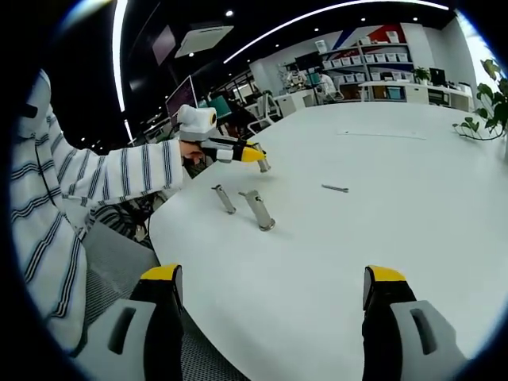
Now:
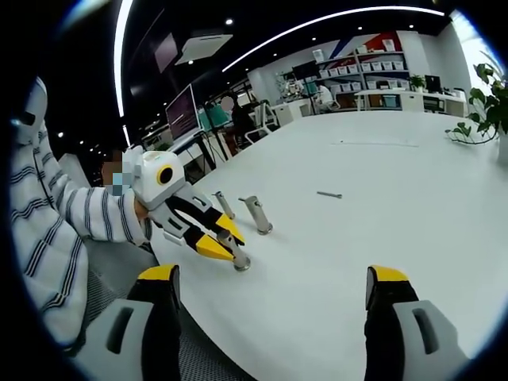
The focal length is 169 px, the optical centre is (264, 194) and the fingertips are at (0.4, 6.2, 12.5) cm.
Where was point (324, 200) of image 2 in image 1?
[328, 194]
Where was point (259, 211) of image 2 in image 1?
[261, 206]
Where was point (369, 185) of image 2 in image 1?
[375, 178]
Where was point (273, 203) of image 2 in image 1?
[276, 197]
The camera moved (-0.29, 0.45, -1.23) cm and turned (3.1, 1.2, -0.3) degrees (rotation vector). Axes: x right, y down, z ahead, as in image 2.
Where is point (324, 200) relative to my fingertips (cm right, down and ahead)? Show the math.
In image 1: (328, 194)
Lens distortion: small
Corrected for the turn = (328, 194) rotated by (-3.1, -1.2, 0.3) degrees = (324, 203)
Disparity in y = 203 - 200 = 3 px, too small to triangulate
Estimated depth ~ 28.9 cm
Right of the camera ~ 10.7 cm
Down from the camera ~ 1.1 cm
Offset = (right, down, depth) - fingertips = (10.7, 1.1, 28.9) - (0.4, 6.2, 12.5) = (10.3, -5.1, 16.4) cm
If I closed now, would that point be between the fingertips? no
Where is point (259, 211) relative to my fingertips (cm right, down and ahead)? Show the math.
In image 1: (261, 206)
Lens distortion: small
Corrected for the turn = (261, 206) rotated by (-3.1, -1.2, 0.3) degrees = (257, 215)
Disparity in y = 215 - 211 = 4 px, too small to triangulate
Estimated depth ~ 25.1 cm
Right of the camera = (x - centre x) * depth / focal length = (259 - 264) * 25.1 / 169 = -0.7 cm
Down from the camera = (y - centre y) * depth / focal length = (211 - 194) * 25.1 / 169 = 2.5 cm
Offset = (right, down, depth) - fingertips = (-0.7, 2.5, 25.1) - (0.4, 6.2, 12.5) = (-1.1, -3.7, 12.6) cm
If I closed now, would that point be between the fingertips? no
